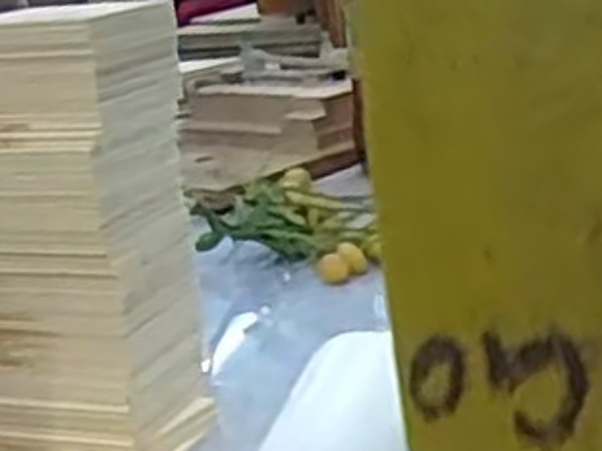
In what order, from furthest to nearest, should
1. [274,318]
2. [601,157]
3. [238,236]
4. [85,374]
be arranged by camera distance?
[238,236], [274,318], [85,374], [601,157]

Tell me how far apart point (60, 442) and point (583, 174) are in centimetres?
45.4

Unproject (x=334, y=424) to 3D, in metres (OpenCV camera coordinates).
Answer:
(0.013, 0.078, 0.483)

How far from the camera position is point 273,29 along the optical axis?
7.553ft

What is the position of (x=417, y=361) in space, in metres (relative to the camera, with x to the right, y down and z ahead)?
(0.016, 0.019, 0.174)

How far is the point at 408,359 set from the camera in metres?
0.176

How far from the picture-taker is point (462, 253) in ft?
0.535

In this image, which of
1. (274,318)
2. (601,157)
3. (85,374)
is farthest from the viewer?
(274,318)

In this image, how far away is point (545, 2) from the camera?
14.8cm

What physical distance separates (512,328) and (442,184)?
0.069 ft

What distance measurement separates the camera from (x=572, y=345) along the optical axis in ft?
0.519

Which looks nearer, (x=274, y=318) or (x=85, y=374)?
(x=85, y=374)

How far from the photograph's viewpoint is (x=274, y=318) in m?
0.757

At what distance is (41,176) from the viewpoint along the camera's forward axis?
1.730 ft

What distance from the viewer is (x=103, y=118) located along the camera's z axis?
52.4 cm

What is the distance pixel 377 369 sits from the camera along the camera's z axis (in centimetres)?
51.4

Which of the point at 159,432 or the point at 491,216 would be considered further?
the point at 159,432

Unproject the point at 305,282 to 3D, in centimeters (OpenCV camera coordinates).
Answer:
(0.3, 3.8, 81.9)

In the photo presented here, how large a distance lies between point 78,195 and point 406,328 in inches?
14.36

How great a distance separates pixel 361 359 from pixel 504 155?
36.8 cm

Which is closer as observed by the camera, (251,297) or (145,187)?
(145,187)
